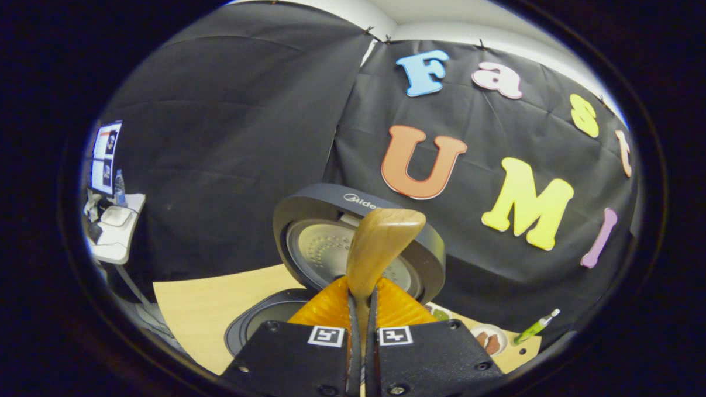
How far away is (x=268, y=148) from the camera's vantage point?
76.2 centimetres

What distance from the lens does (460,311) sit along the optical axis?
1.822 ft

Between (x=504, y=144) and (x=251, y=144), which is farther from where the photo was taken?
(x=251, y=144)

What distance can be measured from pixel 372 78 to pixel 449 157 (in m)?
0.553

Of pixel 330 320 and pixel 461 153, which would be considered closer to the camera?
pixel 330 320

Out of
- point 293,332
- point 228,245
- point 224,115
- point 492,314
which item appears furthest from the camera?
point 228,245

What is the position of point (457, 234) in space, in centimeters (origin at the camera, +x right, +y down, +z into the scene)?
(38.4, 15.1, 60.5)

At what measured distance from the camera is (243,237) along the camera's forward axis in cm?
90.4

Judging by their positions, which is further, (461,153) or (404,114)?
(404,114)

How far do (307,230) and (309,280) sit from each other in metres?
0.113

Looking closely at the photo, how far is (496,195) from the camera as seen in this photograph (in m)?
0.538

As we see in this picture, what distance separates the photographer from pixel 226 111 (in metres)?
0.693

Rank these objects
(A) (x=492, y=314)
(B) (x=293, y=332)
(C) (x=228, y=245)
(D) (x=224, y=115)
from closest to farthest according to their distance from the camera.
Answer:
1. (B) (x=293, y=332)
2. (A) (x=492, y=314)
3. (D) (x=224, y=115)
4. (C) (x=228, y=245)

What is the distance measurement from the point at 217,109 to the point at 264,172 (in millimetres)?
478

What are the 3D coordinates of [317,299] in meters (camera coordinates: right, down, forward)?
(-0.023, 0.072, 0.101)

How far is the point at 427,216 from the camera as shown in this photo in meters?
0.662

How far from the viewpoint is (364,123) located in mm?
753

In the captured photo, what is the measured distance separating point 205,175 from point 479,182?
1230mm

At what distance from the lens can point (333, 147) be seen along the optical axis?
811 mm

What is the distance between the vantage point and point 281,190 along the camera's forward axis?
2.594 ft

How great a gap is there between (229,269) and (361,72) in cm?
146.1

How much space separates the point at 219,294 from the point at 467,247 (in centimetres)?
80.8

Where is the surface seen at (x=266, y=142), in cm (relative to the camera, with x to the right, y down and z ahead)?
(-39.7, -28.8, 75.9)
